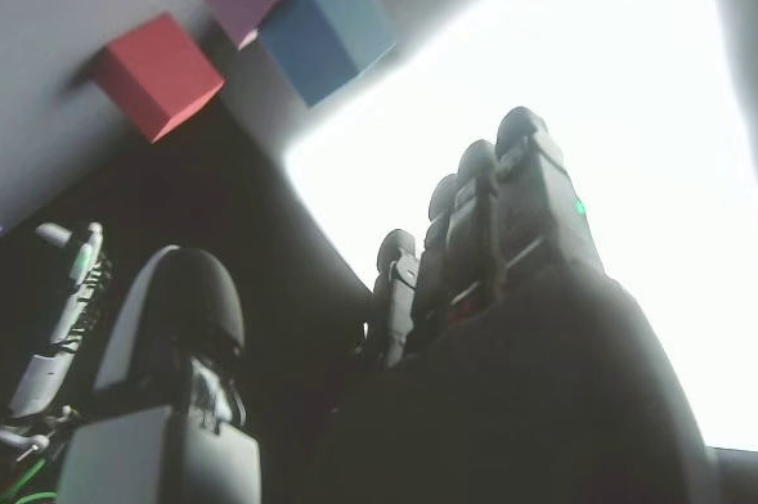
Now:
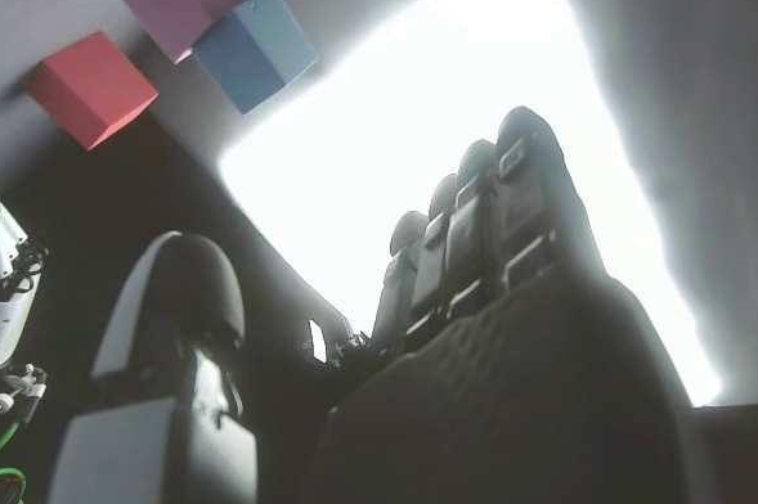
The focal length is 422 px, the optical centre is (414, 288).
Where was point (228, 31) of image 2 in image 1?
[298, 8]
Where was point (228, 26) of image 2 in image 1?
[298, 2]
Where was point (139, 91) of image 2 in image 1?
[204, 80]
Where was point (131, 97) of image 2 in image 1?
[195, 86]
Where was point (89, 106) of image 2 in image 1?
[152, 94]
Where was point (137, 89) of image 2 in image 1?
[201, 77]
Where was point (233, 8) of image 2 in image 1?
out of view
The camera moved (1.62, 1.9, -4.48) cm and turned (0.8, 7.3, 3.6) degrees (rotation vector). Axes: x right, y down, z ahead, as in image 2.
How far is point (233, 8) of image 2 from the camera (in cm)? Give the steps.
In image 1: out of view, so can't triangulate
Estimated depth ~ 24.6 cm
